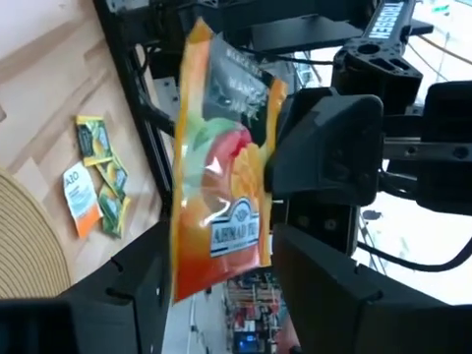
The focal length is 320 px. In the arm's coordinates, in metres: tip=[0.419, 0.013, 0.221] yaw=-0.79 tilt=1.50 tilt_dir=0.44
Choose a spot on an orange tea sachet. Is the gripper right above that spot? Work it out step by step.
Orange tea sachet: at (219, 172)
Going straight down, the gripper lands at: (227, 235)
Gap right in the image: about -0.023 m
Gap up in the image: about 0.006 m
Image right, in the arm's axes = (cos(yaw), sin(yaw)) = (cos(-0.79), sin(-0.79)) = (0.704, -0.710)
Image up, in the arm's axes = (-sin(yaw), cos(yaw)) = (0.710, 0.704)
Move = gap right * image right + gap up * image up = -0.023 * (0.704, -0.710) + 0.006 * (0.710, 0.704) = (-0.012, 0.021) m
Target = tip + move = (0.419, 0.013) + (-0.012, 0.021) = (0.407, 0.034) m
Length of the move = sqrt((-0.012)^2 + 0.021^2) = 0.024 m
Lined up (within 0.02 m)? 0.024 >= 0.02, so no
